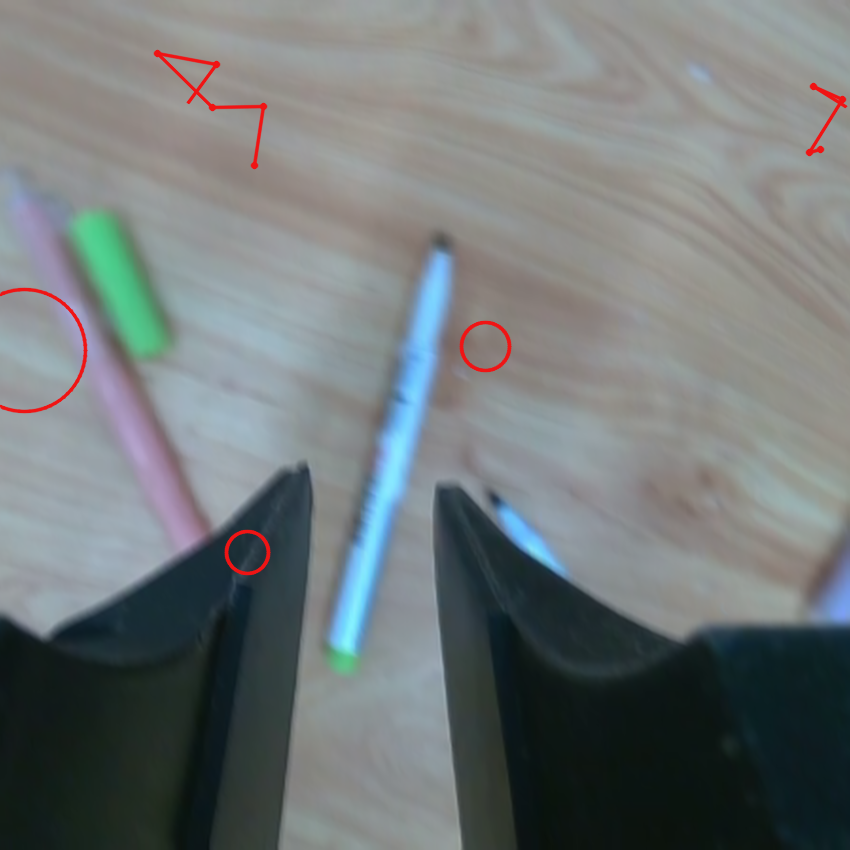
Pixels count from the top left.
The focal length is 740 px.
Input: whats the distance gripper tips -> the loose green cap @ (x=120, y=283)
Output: approx. 10.4cm
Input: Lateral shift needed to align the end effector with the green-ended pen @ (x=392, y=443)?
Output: right: 0.5cm
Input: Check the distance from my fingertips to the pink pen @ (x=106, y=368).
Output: approx. 10.1cm
